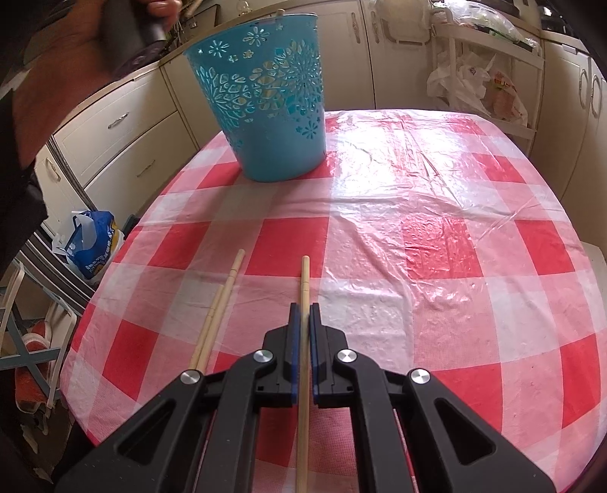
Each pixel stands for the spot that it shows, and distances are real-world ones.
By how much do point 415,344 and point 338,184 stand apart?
0.506 ft

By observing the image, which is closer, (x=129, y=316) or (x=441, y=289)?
(x=441, y=289)

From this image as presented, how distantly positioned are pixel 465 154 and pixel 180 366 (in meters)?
0.339

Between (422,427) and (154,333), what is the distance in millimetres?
177

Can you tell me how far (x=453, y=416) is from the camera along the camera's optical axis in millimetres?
48

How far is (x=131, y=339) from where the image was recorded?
0.465 ft

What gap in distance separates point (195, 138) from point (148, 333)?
1516mm

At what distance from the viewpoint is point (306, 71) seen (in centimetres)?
15.3

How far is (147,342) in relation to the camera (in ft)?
0.455

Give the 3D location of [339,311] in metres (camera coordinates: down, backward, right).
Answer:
(0.034, -0.133, 0.020)

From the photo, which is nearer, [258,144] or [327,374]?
[327,374]

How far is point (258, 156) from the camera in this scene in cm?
20.8

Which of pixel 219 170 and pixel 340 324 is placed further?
pixel 219 170

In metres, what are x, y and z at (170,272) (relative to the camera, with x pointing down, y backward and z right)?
(0.016, -0.179, -0.118)

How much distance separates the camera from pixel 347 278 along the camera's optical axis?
0.146m

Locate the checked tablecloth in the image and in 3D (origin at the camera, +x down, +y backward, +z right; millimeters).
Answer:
(436, 243), at (-8, -147, 93)

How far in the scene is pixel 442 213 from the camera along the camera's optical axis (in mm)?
162

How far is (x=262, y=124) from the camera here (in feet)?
0.582
